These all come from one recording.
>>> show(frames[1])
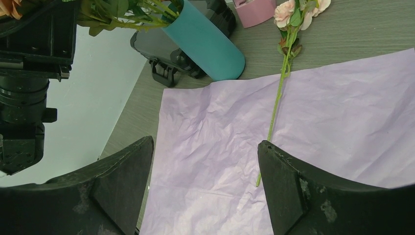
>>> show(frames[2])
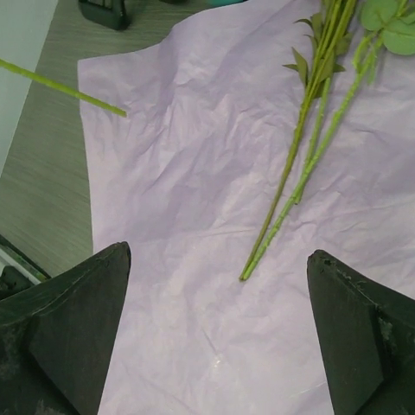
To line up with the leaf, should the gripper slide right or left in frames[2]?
Right.

